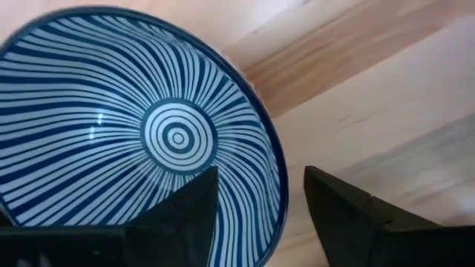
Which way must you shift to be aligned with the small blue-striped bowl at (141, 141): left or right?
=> Left, I think.
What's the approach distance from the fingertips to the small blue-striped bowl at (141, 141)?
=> Approximately 0.042 metres.
